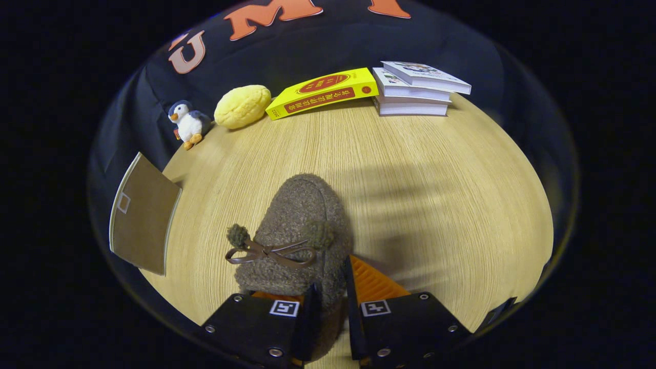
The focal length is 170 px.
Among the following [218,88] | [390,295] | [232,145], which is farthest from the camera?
[218,88]

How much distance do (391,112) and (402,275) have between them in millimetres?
309

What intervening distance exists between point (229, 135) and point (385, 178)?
1.412ft

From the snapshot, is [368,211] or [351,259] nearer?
[351,259]

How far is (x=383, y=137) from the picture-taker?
9.96 inches

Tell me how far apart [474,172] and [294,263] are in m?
0.27

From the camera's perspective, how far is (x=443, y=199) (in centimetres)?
17.9

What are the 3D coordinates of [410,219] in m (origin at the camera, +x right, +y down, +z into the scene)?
(0.087, 0.036, 0.176)

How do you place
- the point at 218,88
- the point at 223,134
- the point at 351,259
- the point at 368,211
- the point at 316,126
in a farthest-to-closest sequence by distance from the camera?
the point at 218,88 > the point at 223,134 > the point at 316,126 > the point at 368,211 > the point at 351,259

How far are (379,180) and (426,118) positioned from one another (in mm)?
205

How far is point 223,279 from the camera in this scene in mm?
165

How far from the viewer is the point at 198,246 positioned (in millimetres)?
203

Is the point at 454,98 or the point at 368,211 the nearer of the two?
the point at 368,211

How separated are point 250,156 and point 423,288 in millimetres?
361

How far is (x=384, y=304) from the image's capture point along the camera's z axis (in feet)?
0.21

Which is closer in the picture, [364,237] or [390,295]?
[390,295]

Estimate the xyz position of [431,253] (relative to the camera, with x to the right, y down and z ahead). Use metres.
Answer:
(0.105, 0.076, 0.147)

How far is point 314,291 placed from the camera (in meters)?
0.10

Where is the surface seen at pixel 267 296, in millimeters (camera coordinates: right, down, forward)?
(-43, 78, 82)

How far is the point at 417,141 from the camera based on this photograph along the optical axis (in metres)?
0.24

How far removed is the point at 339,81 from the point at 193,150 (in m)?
0.52

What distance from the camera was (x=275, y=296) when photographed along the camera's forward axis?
8.4 centimetres

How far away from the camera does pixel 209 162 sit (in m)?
0.33
